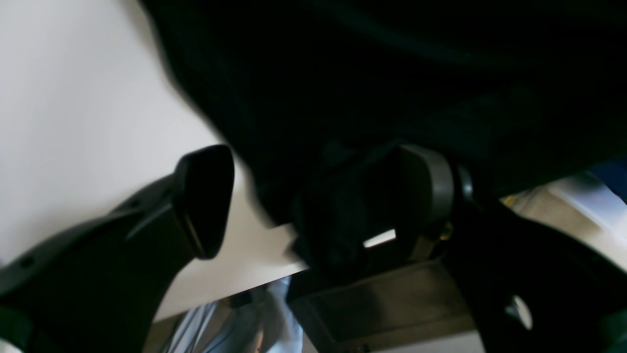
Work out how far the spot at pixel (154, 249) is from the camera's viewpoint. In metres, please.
Roughly 0.07 metres
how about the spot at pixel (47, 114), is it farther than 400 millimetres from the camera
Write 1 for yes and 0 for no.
0
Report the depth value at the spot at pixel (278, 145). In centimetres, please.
Roughly 15 centimetres
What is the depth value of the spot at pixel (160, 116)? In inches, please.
Roughly 7 inches
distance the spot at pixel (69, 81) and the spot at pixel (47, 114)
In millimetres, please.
Roughly 36 millimetres
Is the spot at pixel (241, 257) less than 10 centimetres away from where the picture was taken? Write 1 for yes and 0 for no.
0
